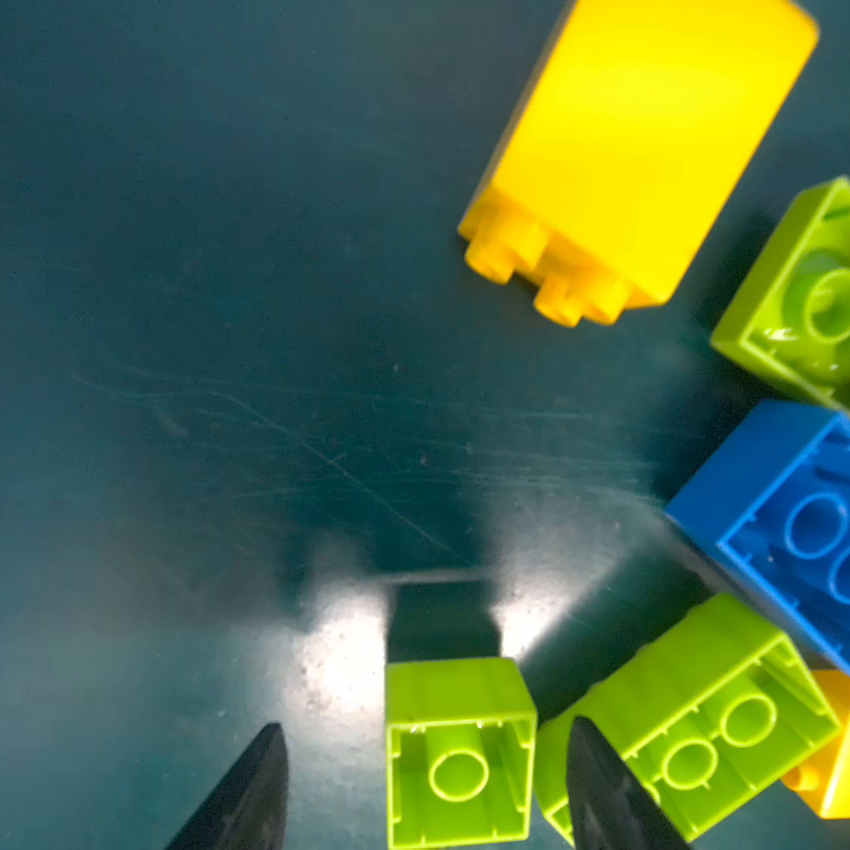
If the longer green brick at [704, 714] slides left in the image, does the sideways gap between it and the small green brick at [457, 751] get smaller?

yes

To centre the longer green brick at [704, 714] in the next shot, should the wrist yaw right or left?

right

